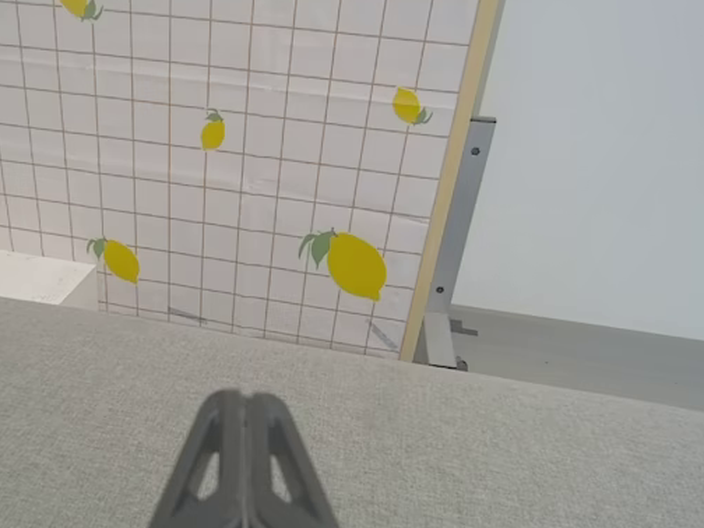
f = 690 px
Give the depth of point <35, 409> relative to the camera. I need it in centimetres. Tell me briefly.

33.5 centimeters from the camera.

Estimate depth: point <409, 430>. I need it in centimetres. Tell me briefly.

37.8 centimeters.

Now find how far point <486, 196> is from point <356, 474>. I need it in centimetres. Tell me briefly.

Estimated: 81.6 centimeters.

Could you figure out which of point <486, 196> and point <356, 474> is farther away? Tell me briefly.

My answer is point <486, 196>.

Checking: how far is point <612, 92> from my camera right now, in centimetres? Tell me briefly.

103.4 centimeters from the camera.

